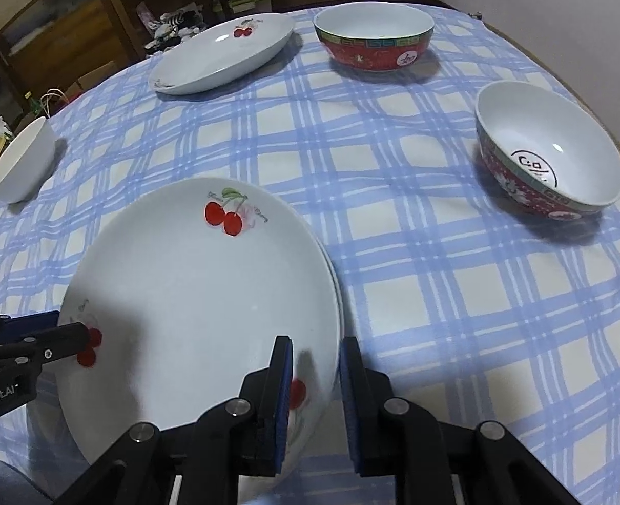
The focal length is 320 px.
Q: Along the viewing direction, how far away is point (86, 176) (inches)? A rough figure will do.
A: 11
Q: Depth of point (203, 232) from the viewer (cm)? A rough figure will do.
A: 19
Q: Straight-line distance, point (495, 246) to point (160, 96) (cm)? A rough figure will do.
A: 36
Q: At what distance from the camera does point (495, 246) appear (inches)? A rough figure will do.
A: 6
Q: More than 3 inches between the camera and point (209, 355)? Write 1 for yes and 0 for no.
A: 1
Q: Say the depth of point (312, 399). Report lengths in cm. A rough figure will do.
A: 12
